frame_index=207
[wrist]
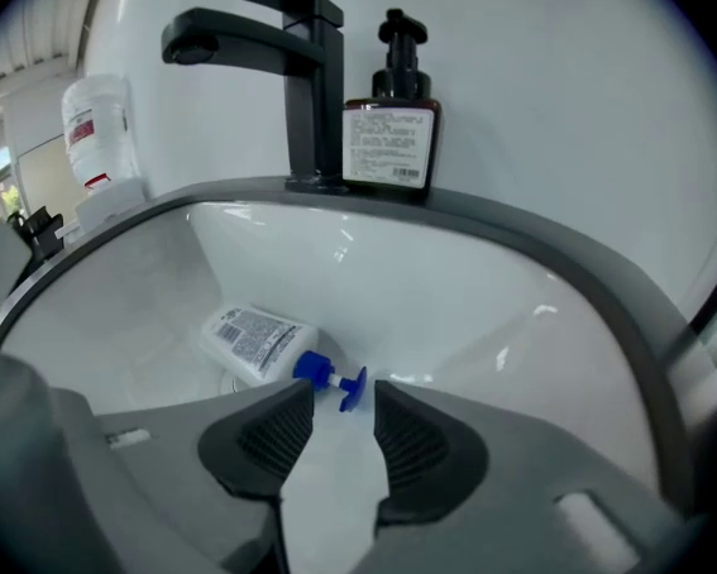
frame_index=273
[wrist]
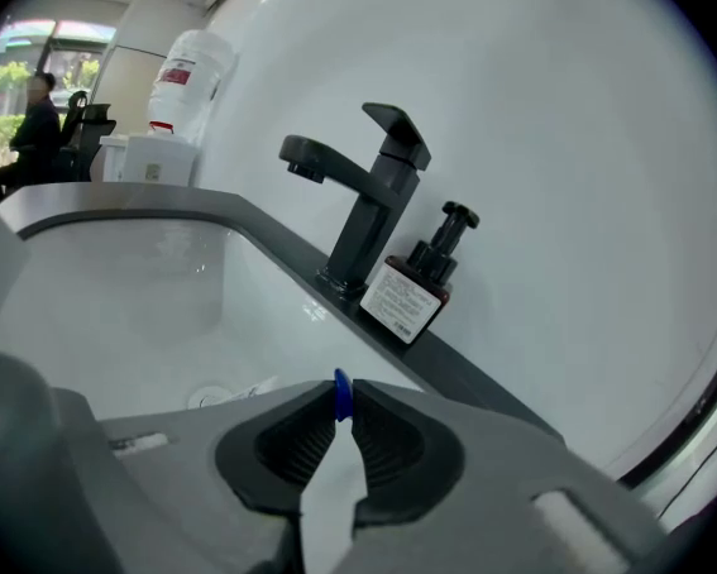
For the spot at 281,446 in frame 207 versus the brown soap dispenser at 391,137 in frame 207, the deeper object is the brown soap dispenser at 391,137 in frame 207.
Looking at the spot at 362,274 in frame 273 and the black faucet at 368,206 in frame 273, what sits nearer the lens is the black faucet at 368,206 in frame 273.
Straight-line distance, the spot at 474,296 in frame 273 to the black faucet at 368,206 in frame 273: seventeen centimetres.
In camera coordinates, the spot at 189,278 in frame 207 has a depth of twenty centimetres.
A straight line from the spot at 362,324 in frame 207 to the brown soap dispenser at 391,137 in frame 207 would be fourteen centimetres long.
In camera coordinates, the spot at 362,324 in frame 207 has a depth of sixteen centimetres.
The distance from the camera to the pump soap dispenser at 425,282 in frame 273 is sixteen centimetres.
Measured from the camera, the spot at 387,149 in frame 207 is eleven centimetres away.
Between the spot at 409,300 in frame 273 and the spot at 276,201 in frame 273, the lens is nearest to the spot at 409,300 in frame 273.
